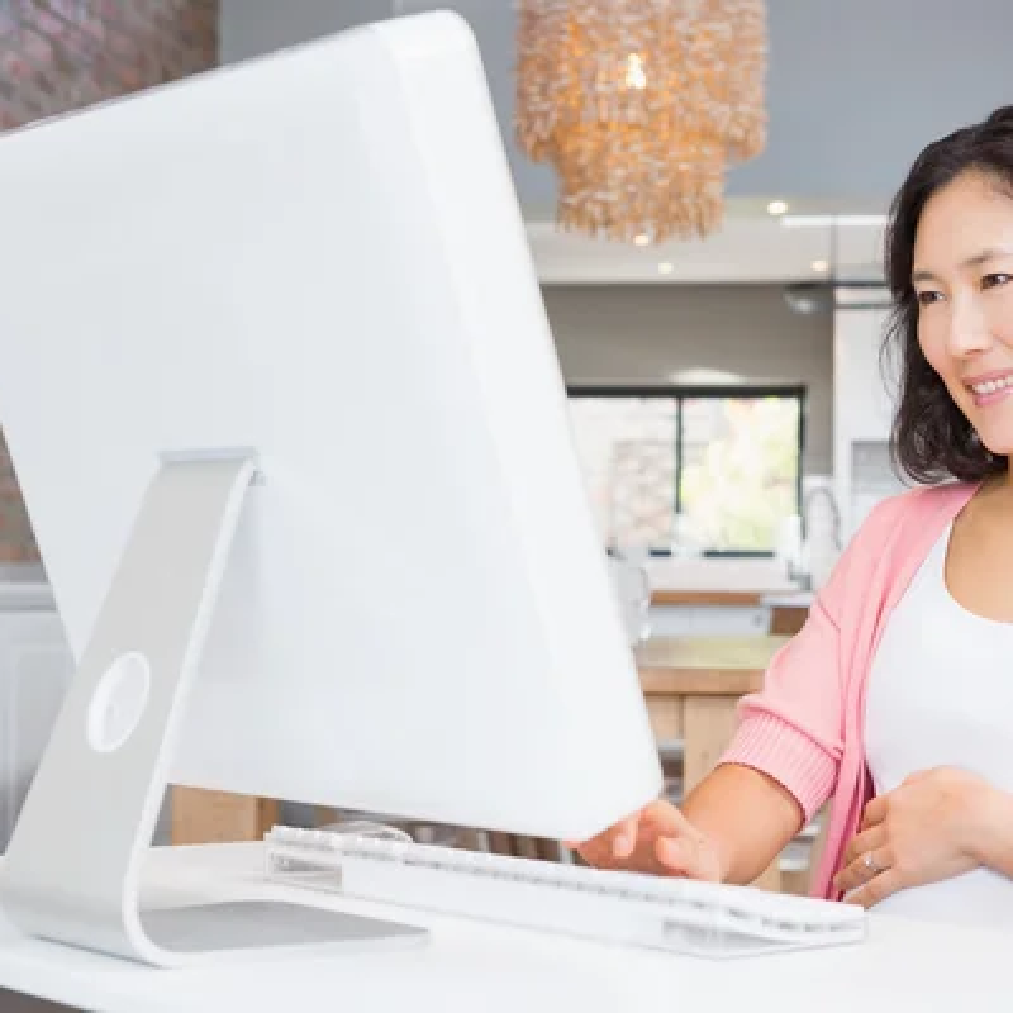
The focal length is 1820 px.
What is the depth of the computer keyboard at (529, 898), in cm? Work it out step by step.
Edge pixels: (268, 856), (861, 939)
Real span ~ 34.6 cm
Apparent span = sqrt((861 - 268)**2 + (939 - 856)**2) = 599 px
Distance from the camera = focal length * real span / apparent span = 1820 * 34.6 / 599 = 105.1 cm
